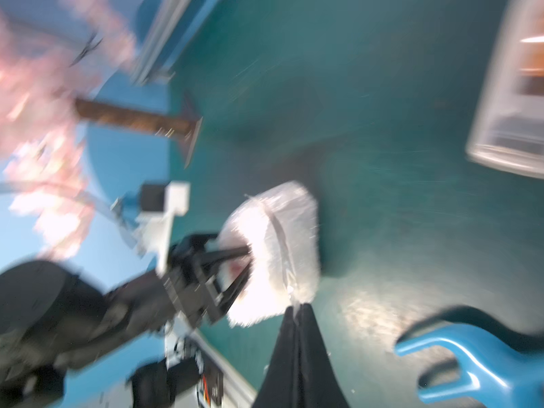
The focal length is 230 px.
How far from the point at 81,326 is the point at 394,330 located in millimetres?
288

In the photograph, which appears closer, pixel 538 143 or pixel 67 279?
pixel 538 143

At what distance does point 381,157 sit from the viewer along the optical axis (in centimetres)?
21.9

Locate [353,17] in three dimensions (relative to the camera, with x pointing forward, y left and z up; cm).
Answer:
(24.2, -9.1, 19.2)

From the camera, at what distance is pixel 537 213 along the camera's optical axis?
0.454 ft

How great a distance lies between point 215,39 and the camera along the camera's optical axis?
509 millimetres

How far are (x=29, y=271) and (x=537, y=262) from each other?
373mm

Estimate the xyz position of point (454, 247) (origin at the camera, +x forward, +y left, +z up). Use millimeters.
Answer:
(175, -149, -33)

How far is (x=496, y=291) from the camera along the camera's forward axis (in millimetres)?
155

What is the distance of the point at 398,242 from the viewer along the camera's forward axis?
0.682 ft

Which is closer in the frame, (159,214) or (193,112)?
(159,214)

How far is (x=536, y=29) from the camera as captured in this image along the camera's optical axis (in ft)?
0.358

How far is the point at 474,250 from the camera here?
6.48 inches

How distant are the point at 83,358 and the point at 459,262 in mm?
348

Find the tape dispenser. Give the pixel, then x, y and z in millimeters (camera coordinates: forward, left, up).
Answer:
(531, 116), at (119, -151, 47)

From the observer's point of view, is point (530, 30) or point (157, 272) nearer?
point (530, 30)

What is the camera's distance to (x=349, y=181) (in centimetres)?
24.7

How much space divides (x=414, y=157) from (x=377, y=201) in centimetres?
5.1
